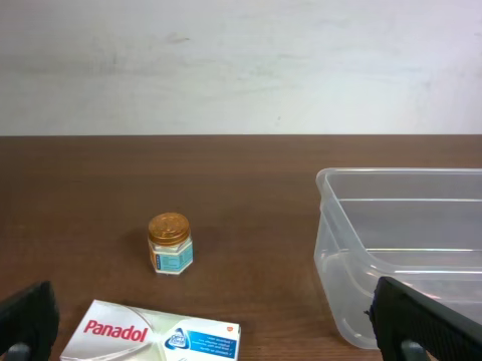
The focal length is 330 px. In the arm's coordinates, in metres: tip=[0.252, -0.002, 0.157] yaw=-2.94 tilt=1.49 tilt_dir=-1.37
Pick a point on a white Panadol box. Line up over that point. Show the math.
White Panadol box: pixel (163, 334)
Where the gripper would land: below the picture
Gap right in the picture ≈ -0.037 m
Gap up in the picture ≈ 0.082 m
Picture right, in the arm's axes = (cos(yaw), sin(yaw)) = (cos(-2.94), sin(-2.94)) = (-0.980, -0.200)
Picture up, in the arm's axes = (-sin(yaw), cos(yaw)) = (0.200, -0.980)
Move = gap right × picture right + gap up × picture up = -0.037 × (-0.980, -0.200) + 0.082 × (0.200, -0.980) = (0.053, -0.073) m
Goal = tip + move = (0.252, -0.002) + (0.053, -0.073) = (0.305, -0.075) m
Length of the move = √(0.053² + (-0.073)²) = 0.090 m
Lined up before the move (within 0.02 m)? 0.090 ≥ 0.02, so no
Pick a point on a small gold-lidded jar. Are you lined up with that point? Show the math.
Small gold-lidded jar: pixel (171, 244)
Where the gripper would land: below the picture
Gap right in the picture ≈ -0.041 m
Gap up in the picture ≈ 0.165 m
Picture right, in the arm's axes = (cos(yaw), sin(yaw)) = (cos(-2.94), sin(-2.94)) = (-0.980, -0.200)
Picture up, in the arm's axes = (-sin(yaw), cos(yaw)) = (0.200, -0.980)
Move = gap right × picture right + gap up × picture up = -0.041 × (-0.980, -0.200) + 0.165 × (0.200, -0.980) = (0.073, -0.153) m
Goal = tip + move = (0.252, -0.002) + (0.073, -0.153) = (0.325, -0.155) m
Length of the move = √(0.073² + (-0.153)²) = 0.170 m
Lined up (within 0.02 m)? 0.170 ≥ 0.02, so no
